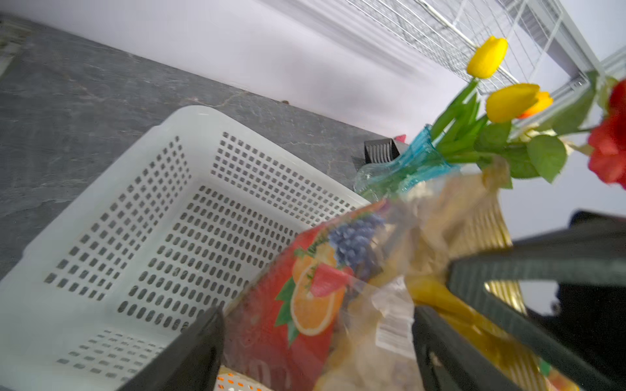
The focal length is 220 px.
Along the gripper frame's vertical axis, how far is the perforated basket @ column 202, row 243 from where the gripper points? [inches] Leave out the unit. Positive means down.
4.1
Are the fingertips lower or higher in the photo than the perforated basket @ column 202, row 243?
lower
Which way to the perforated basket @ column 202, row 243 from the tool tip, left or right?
left
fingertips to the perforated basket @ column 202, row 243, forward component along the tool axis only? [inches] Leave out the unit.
6.9
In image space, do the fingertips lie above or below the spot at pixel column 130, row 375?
above
